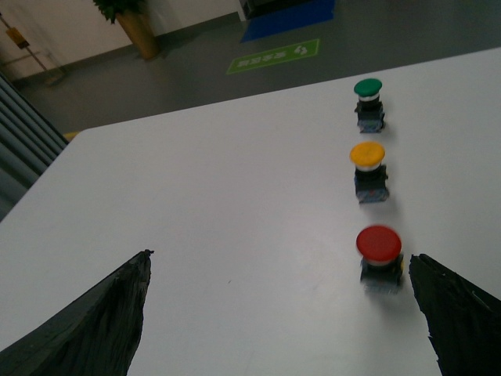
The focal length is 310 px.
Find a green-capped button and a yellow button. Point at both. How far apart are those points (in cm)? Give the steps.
Green-capped button: pixel (368, 88), depth ≈ 44.1 cm
Yellow button: pixel (368, 154), depth ≈ 36.3 cm
Difference in the image plane ≈ 10.8 cm
Depth difference = 44.1 - 36.3 = 7.8 cm
Straight-line distance = √(difference in the image plane² + depth difference²) = √(10.8² + 7.8²) = 13.3 cm
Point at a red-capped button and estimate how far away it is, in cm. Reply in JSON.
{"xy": [378, 243], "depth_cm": 28.3}
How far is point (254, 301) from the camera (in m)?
0.371
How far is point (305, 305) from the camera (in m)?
0.347
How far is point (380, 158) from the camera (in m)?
0.354
